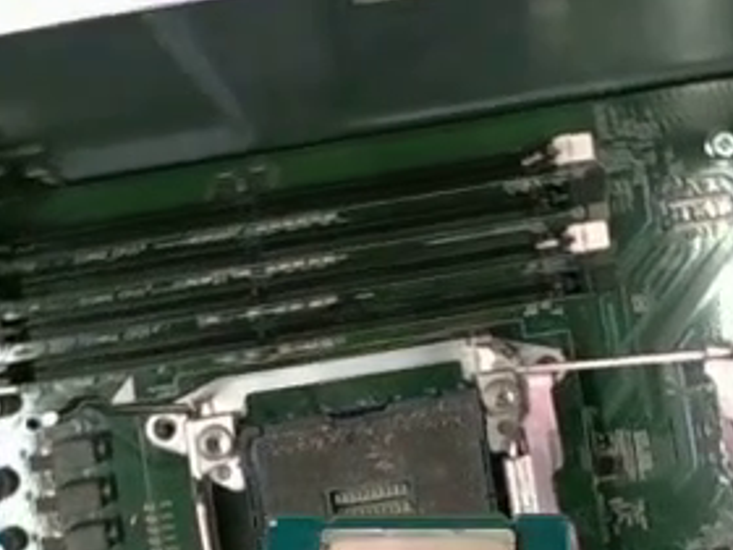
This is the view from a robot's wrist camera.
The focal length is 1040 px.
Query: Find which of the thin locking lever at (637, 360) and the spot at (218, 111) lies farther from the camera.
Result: The thin locking lever at (637, 360)
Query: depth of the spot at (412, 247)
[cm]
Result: 25.4 centimetres
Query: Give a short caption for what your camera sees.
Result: Computer motherboard with an open processor socket
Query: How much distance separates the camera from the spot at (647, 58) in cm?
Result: 23.0 centimetres
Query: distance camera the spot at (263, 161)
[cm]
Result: 25.6 centimetres
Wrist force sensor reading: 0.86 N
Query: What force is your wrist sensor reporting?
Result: 0.86 N
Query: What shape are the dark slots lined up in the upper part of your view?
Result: They are long, thin and straight.
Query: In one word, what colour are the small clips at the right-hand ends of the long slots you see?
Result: White
